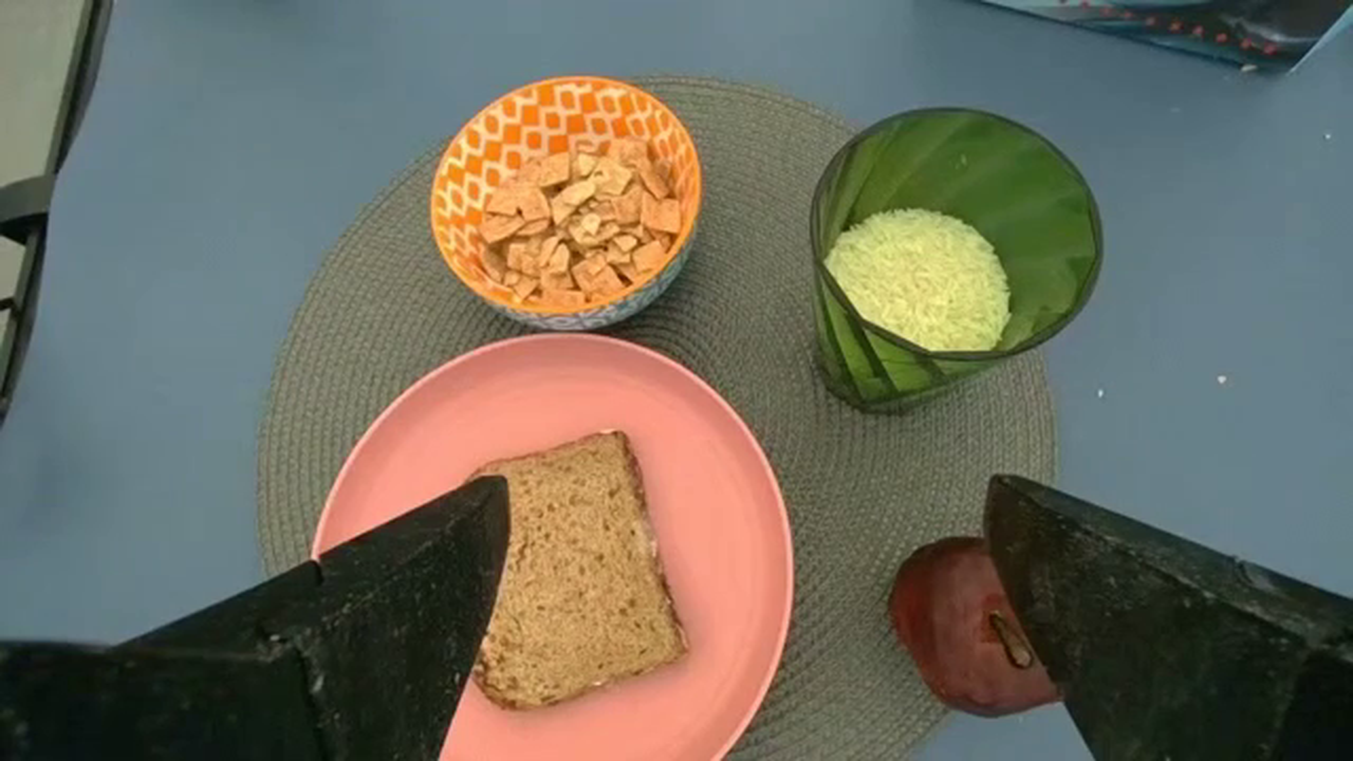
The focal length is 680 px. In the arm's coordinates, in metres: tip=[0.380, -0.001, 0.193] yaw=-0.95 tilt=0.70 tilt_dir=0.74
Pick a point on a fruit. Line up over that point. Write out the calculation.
Fruit: pixel (956, 624)
Where the gripper would land: (750, 574)
Error right in the image ≈ 0.066 m
Error up in the image ≈ -0.020 m
Image right, in the arm's axes = (cos(yaw), sin(yaw)) = (cos(-0.95), sin(-0.95)) = (0.582, -0.813)
Image up, in the arm's axes = (-sin(yaw), cos(yaw)) = (0.813, 0.582)
Move = error right × image right + error up × image up = 0.066 × (0.582, -0.813) + (-0.020) × (0.813, 0.582) = (0.022, -0.065) m
Target = tip + move = (0.380, -0.001) + (0.022, -0.065) = (0.402, -0.066) m
Length of the move = √(0.022² + (-0.065)²) = 0.069 m
Already lined up (within 0.02 m)? 0.069 ≥ 0.02, so no
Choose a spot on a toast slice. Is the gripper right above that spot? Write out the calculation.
Toast slice: pixel (584, 626)
Where the gripper would land: (750, 574)
Error right in the image ≈ -0.068 m
Error up in the image ≈ -0.020 m
Image right, in the arm's axes = (cos(yaw), sin(yaw)) = (cos(-0.95), sin(-0.95)) = (0.582, -0.813)
Image up, in the arm's axes = (-sin(yaw), cos(yaw)) = (0.813, 0.582)
Move = error right × image right + error up × image up = -0.068 × (0.582, -0.813) + (-0.020) × (0.813, 0.582) = (-0.056, 0.044) m
Target = tip + move = (0.380, -0.001) + (-0.056, 0.044) = (0.324, 0.043) m
Length of the move = √((-0.056)² + 0.044²) = 0.071 m
Lined up (within 0.02 m)? 0.071 ≥ 0.02, so no
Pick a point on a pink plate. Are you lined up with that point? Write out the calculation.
Pink plate: pixel (533, 392)
Where the gripper would land: (750, 574)
Error right in the image ≈ -0.095 m
Error up in the image ≈ 0.080 m
Image right, in the arm's axes = (cos(yaw), sin(yaw)) = (cos(-0.95), sin(-0.95)) = (0.582, -0.813)
Image up, in the arm's axes = (-sin(yaw), cos(yaw)) = (0.813, 0.582)
Move = error right × image right + error up × image up = -0.095 × (0.582, -0.813) + 0.080 × (0.813, 0.582) = (0.010, 0.124) m
Target = tip + move = (0.380, -0.001) + (0.010, 0.124) = (0.390, 0.123) m
Length of the move = √(0.010² + 0.124²) = 0.124 m
Lined up (within 0.02 m)? 0.124 ≥ 0.02, so no
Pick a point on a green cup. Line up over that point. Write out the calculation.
Green cup: pixel (956, 161)
Where the gripper would land: (750, 574)
Error right in the image ≈ 0.079 m
Error up in the image ≈ 0.136 m
Image right, in the arm's axes = (cos(yaw), sin(yaw)) = (cos(-0.95), sin(-0.95)) = (0.582, -0.813)
Image up, in the arm's axes = (-sin(yaw), cos(yaw)) = (0.813, 0.582)
Move = error right × image right + error up × image up = 0.079 × (0.582, -0.813) + 0.136 × (0.813, 0.582) = (0.157, 0.015) m
Target = tip + move = (0.380, -0.001) + (0.157, 0.015) = (0.537, 0.014) m
Length of the move = √(0.157² + 0.015²) = 0.158 m
Already lined up (within 0.02 m)? 0.158 ≥ 0.02, so no
